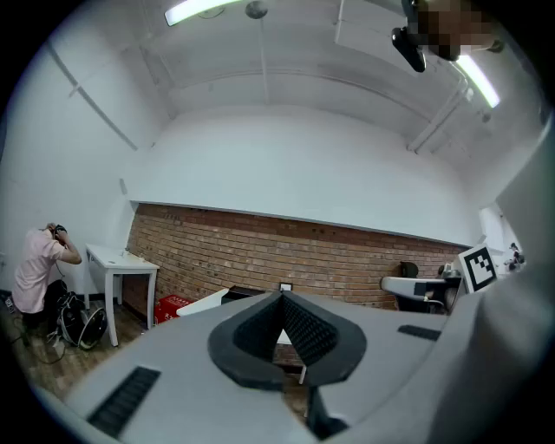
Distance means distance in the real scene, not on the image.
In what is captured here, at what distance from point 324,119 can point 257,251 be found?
178.2cm

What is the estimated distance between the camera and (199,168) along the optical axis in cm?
120.4

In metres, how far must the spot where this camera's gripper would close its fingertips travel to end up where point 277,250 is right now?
1.022

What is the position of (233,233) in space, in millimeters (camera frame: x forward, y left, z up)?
(1160, 418, -95)

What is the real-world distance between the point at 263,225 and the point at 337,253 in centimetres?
71.9

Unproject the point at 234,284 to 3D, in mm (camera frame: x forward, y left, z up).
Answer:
(1033, 384, -531)

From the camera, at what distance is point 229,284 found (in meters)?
1.032

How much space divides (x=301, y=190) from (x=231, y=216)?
2.255 feet

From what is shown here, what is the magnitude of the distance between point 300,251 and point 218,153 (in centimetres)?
132.3

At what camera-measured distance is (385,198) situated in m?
1.081

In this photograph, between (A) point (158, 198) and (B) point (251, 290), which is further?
(A) point (158, 198)

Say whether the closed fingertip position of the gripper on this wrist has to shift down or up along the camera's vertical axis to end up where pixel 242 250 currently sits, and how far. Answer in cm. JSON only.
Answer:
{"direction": "down", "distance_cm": 18.4}

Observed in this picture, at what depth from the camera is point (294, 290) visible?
1.020 meters

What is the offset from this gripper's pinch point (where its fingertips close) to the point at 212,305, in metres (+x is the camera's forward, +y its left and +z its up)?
(0.530, 0.394, -0.427)

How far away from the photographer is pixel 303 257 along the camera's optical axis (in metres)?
1.094

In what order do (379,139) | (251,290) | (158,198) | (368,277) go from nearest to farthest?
(251,290) → (368,277) → (158,198) → (379,139)

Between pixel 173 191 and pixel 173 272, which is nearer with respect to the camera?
pixel 173 272

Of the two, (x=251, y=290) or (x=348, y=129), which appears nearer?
(x=251, y=290)

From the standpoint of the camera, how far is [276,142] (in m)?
1.262

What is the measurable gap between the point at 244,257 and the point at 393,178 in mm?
1757

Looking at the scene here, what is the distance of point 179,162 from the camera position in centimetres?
124.4

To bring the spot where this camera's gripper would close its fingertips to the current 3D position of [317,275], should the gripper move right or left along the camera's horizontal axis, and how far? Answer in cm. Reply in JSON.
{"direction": "right", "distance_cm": 32.2}

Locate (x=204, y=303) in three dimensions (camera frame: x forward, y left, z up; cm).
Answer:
(64.1, 44.3, -47.3)

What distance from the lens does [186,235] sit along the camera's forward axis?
115.7cm

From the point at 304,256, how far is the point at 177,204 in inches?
52.38

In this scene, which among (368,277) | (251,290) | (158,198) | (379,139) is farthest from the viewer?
(379,139)

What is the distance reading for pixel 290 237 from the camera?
45.12 inches
